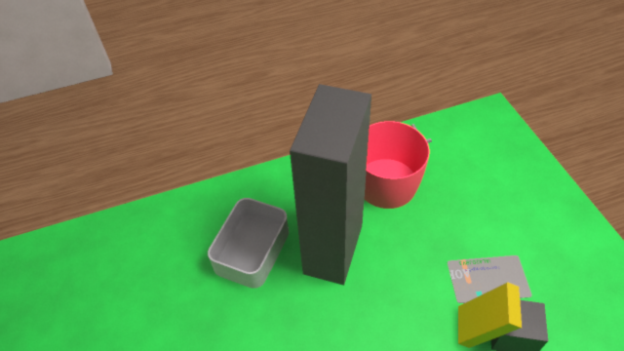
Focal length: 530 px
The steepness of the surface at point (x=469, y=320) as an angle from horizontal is 63 deg.
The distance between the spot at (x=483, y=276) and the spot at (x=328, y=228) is 22 cm.
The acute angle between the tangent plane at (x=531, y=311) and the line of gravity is 90 deg.
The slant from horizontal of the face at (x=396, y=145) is 84 deg.
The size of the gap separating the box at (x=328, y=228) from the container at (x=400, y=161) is 3 cm.
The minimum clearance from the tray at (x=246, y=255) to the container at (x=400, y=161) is 10 cm.
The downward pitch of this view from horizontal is 53 deg.
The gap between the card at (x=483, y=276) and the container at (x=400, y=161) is 9 cm.
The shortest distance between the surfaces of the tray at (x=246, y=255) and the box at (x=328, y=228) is 3 cm.
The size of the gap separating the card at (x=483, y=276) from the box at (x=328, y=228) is 11 cm.
